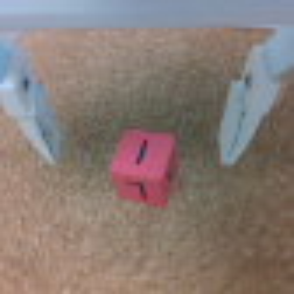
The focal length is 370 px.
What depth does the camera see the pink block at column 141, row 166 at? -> 224 mm
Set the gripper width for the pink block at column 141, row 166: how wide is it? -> 37 mm
